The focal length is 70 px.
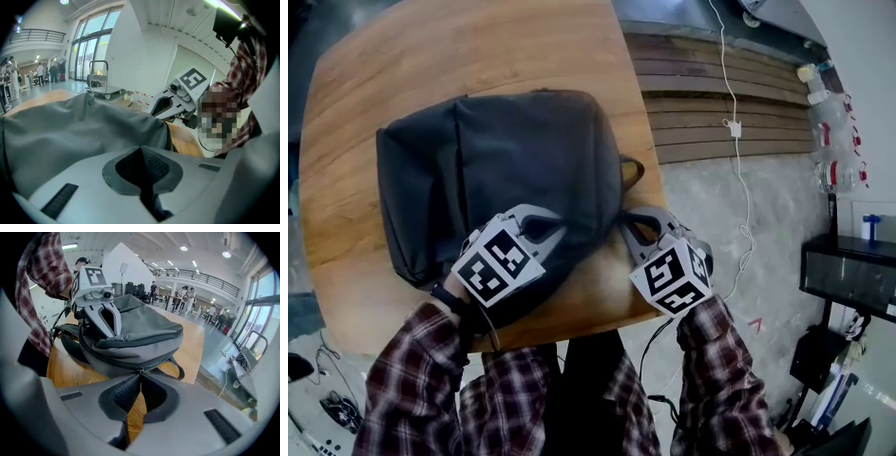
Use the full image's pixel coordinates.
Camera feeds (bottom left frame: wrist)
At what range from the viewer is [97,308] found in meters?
0.13

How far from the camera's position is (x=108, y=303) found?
6.28 inches

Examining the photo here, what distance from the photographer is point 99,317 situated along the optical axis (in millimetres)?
129

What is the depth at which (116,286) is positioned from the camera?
2.47 meters

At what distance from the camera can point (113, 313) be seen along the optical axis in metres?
0.16

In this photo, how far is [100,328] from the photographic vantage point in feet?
0.42

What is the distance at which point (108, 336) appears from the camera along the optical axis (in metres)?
0.14

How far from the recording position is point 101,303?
5.49 inches

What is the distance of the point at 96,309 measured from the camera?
127 mm
